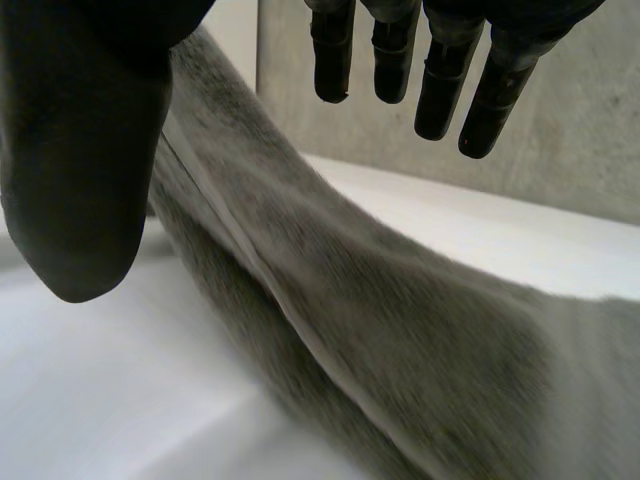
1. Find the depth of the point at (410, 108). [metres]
approx. 0.673 m
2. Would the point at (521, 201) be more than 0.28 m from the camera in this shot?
yes
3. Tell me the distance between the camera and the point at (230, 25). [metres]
approx. 0.783 m
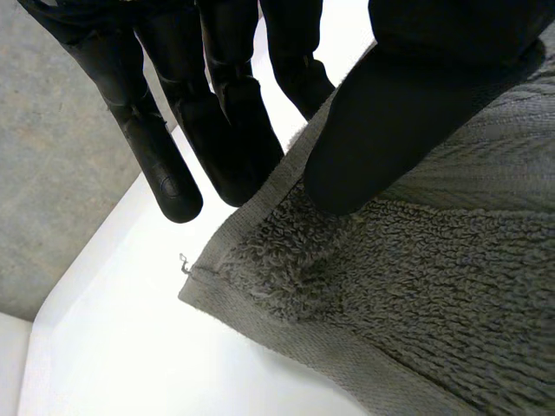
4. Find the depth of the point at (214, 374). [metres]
approx. 0.193 m
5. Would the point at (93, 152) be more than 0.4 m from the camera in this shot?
yes
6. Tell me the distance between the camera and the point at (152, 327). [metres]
approx. 0.270 m
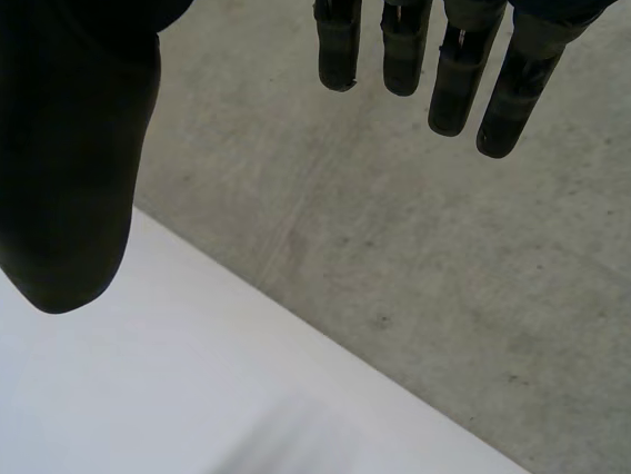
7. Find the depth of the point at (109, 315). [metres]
approx. 0.501 m
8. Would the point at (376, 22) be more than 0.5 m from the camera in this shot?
yes
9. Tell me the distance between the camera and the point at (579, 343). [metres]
approx. 0.586 m
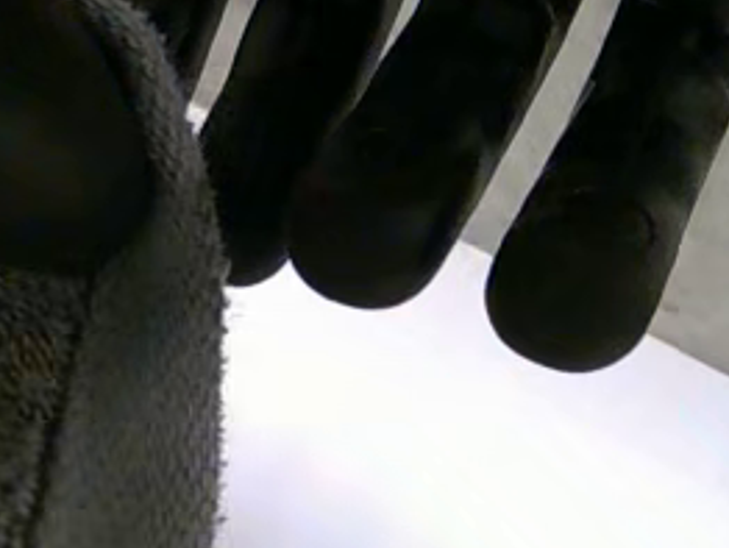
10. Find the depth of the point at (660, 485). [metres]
approx. 0.431 m
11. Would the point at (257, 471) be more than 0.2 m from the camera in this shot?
yes
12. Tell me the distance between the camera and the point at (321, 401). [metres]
approx. 0.374 m
